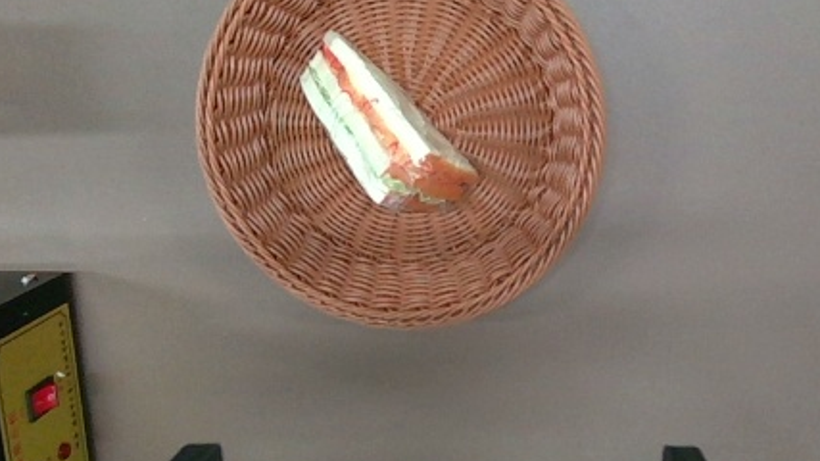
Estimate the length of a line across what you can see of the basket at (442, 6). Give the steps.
True size ≈ 28.8 cm
Edge pixels: (198, 121), (603, 121)
Size in the image = 603 - 198 = 405 px
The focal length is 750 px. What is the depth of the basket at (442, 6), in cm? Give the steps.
Depth = focal length * true size / size in the image = 750 * 28.8 / 405 = 53.3 cm
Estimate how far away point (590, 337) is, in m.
0.618
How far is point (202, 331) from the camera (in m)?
0.622
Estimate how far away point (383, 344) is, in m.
0.622
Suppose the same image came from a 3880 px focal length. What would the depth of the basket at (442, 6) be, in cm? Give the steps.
Depth = focal length * true size / size in the image = 3880 * 28.8 / 405 = 275.9 cm
